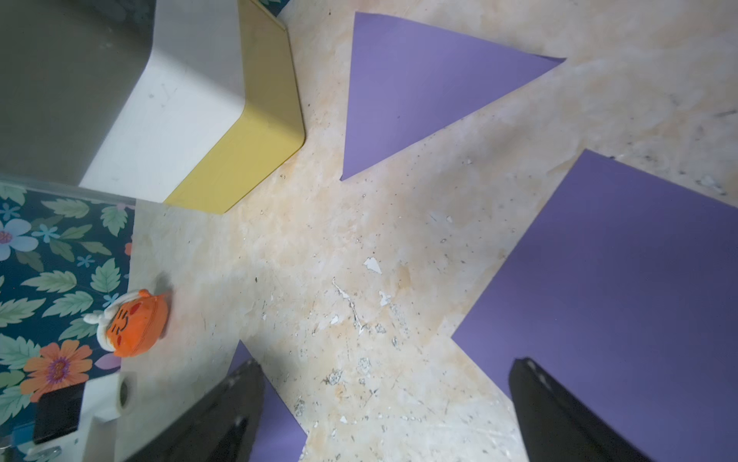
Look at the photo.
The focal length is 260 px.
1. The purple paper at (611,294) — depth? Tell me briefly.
The camera is separated from the purple paper at (611,294) by 5.6 inches.
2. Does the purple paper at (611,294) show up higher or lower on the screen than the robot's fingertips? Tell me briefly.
The purple paper at (611,294) is higher in the picture.
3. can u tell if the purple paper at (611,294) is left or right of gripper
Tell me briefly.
The purple paper at (611,294) is positioned to the gripper's right.
